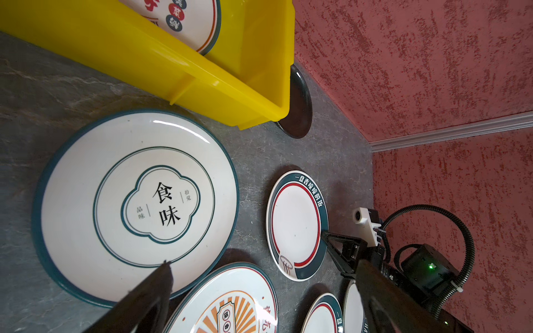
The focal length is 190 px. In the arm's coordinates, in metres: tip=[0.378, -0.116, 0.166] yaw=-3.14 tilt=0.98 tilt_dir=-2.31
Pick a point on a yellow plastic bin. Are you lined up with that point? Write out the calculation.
Yellow plastic bin: at (97, 32)
Going straight down, the gripper lands at: (161, 238)
Gap right in the picture: about -0.074 m
Gap up in the picture: about 0.140 m
Picture right, in the arm's axes = (cos(yaw), sin(yaw)) = (cos(-3.14), sin(-3.14)) = (-1.000, -0.002)
Picture up, in the arm's axes = (-sin(yaw), cos(yaw)) = (0.002, -1.000)
Move = gap right * picture right + gap up * picture up = -0.074 * (-1.000, -0.002) + 0.140 * (0.002, -1.000) = (0.074, -0.140) m
New position = tip + move = (0.378, -0.116) + (0.074, -0.140) = (0.452, -0.256) m
Length of the move = sqrt(0.074^2 + (-0.140)^2) = 0.158 m
Lined up (within 0.02 m)? 0.158 >= 0.02, so no
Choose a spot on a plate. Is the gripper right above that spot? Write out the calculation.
Plate: at (297, 213)
Going straight down, the gripper lands at: (161, 238)
Gap right in the picture: about 0.242 m
Gap up in the picture: about 0.016 m
Picture right, in the arm's axes = (cos(yaw), sin(yaw)) = (cos(-3.14), sin(-3.14)) = (-1.000, -0.002)
Picture up, in the arm's axes = (-sin(yaw), cos(yaw)) = (0.002, -1.000)
Move = gap right * picture right + gap up * picture up = 0.242 * (-1.000, -0.002) + 0.016 * (0.002, -1.000) = (-0.242, -0.016) m
New position = tip + move = (0.378, -0.116) + (-0.242, -0.016) = (0.136, -0.132) m
Length of the move = sqrt((-0.242)^2 + (-0.016)^2) = 0.243 m
Lined up (within 0.02 m)? 0.243 >= 0.02, so no
